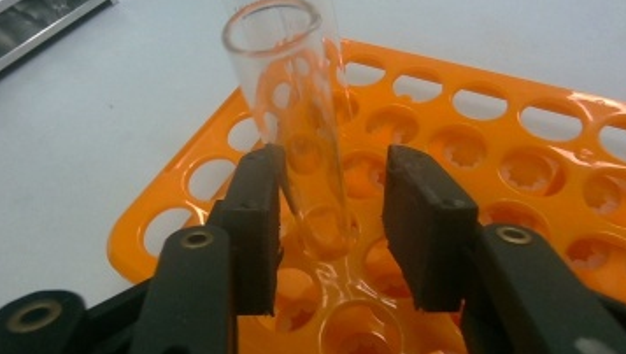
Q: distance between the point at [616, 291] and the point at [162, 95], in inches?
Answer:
9in
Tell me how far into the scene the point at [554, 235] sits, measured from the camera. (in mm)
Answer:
101mm
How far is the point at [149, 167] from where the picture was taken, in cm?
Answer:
20cm
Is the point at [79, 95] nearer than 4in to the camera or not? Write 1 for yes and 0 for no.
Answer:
0
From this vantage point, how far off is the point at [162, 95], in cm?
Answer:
24cm
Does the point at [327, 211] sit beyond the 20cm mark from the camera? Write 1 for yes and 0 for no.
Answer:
0
